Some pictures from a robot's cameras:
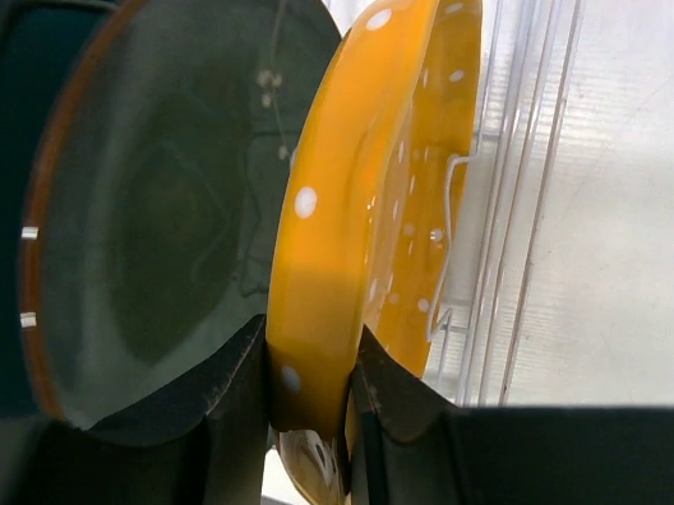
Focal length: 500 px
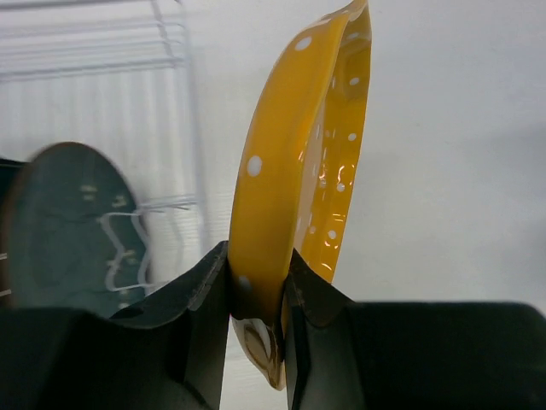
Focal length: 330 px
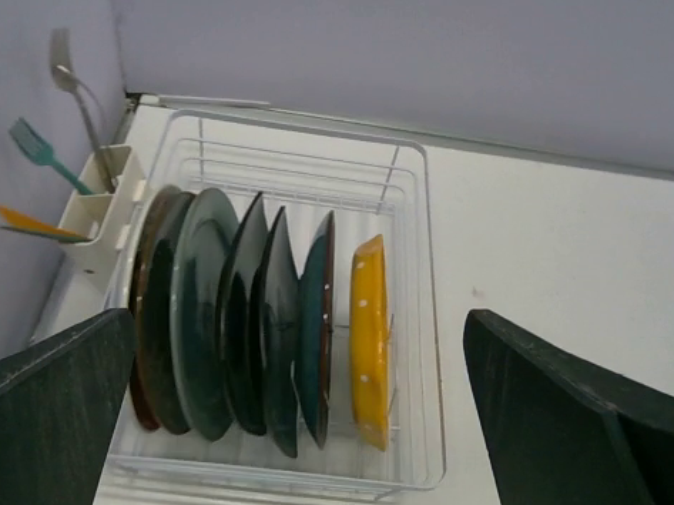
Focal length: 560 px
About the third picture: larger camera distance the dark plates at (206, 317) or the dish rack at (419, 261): dish rack
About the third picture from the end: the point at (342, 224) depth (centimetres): 10.1
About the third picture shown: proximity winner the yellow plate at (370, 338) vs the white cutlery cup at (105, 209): yellow plate
